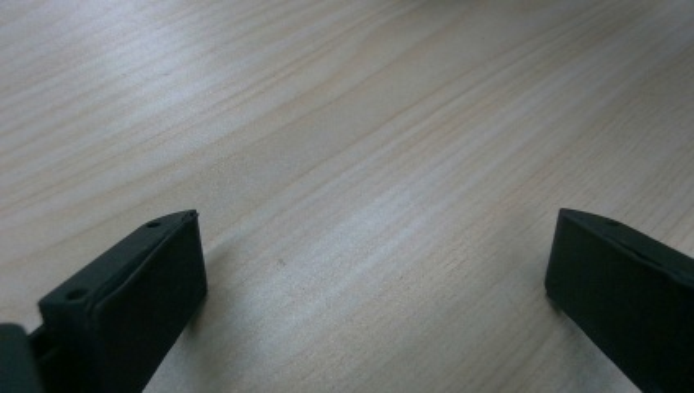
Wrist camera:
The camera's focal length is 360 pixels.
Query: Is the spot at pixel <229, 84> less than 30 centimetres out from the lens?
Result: Yes
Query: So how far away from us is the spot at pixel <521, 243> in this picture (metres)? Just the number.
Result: 0.103
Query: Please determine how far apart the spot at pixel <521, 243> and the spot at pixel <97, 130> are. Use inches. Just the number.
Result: 5.5
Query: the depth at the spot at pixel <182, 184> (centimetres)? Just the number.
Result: 11.0
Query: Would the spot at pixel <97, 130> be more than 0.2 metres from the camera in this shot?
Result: No
